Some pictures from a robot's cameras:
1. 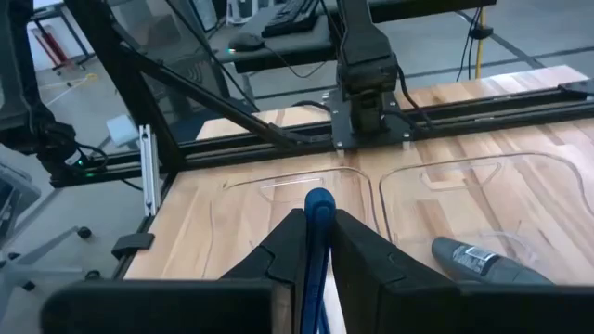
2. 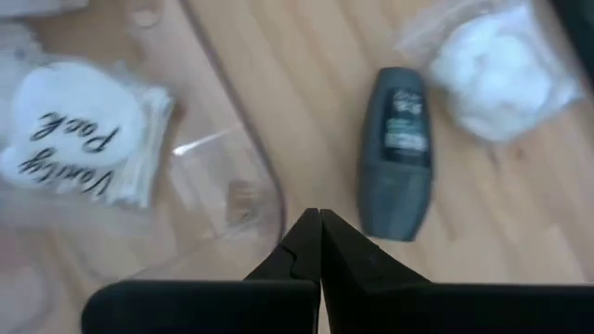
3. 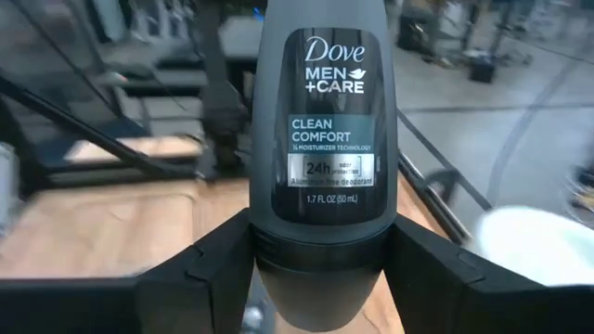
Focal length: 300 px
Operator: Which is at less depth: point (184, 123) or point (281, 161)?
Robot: Point (281, 161)
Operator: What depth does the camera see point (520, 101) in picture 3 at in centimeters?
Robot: 311.0 centimeters
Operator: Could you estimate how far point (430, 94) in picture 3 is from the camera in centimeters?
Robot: 325.9 centimeters
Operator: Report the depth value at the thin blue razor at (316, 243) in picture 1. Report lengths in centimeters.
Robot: 10.1 centimeters
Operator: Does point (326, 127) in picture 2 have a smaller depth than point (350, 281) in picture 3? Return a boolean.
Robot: False
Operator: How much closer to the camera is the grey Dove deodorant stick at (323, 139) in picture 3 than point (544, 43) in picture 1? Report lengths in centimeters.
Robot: 232.1 centimeters
